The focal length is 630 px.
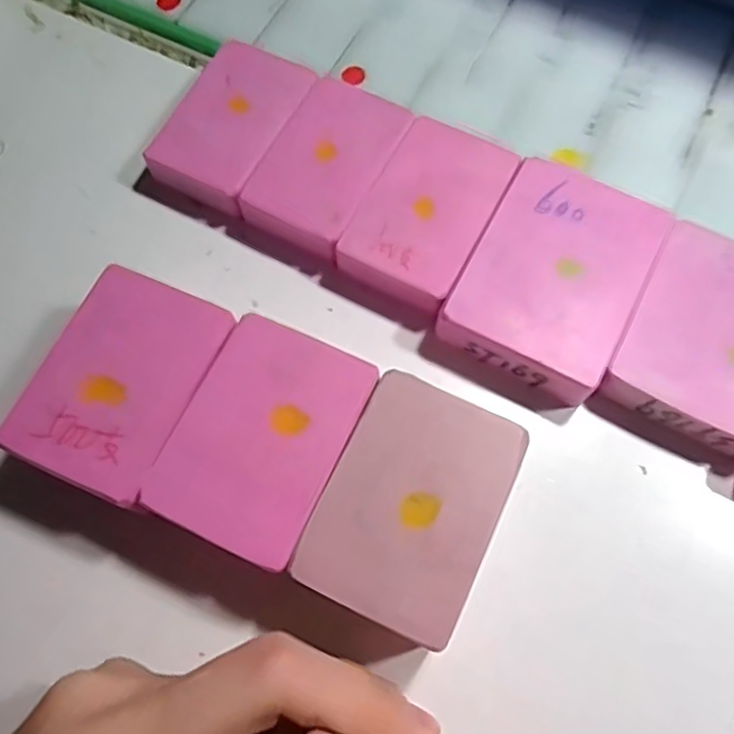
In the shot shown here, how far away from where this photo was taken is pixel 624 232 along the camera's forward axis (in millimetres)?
225

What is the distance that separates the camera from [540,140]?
25.6cm

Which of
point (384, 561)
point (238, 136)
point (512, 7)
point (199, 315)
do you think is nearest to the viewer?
point (384, 561)

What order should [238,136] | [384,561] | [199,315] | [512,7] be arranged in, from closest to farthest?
1. [384,561]
2. [199,315]
3. [238,136]
4. [512,7]

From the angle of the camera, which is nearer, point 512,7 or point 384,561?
point 384,561

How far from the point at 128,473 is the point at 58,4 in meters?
0.24

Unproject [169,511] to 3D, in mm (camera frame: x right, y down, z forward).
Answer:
(-58, 42, 185)

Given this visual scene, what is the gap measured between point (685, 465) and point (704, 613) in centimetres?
4.8

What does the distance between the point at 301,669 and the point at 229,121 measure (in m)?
0.20

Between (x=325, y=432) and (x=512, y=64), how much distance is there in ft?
0.61

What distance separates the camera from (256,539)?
18.1cm

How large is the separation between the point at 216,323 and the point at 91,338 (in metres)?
0.04

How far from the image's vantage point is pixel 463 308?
21.7 cm

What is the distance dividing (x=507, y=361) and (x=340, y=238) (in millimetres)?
74

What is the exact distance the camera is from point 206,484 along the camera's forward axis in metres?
0.19

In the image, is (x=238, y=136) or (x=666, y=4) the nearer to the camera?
(x=238, y=136)

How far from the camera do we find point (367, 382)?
19.6 centimetres

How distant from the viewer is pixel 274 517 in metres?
0.18

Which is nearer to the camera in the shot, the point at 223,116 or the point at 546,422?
the point at 546,422

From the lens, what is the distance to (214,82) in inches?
10.06

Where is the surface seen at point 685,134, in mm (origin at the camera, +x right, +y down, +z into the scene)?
(130, -95, 258)

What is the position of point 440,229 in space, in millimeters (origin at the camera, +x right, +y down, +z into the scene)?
(26, -49, 227)

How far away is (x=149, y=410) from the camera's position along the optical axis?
0.19 meters
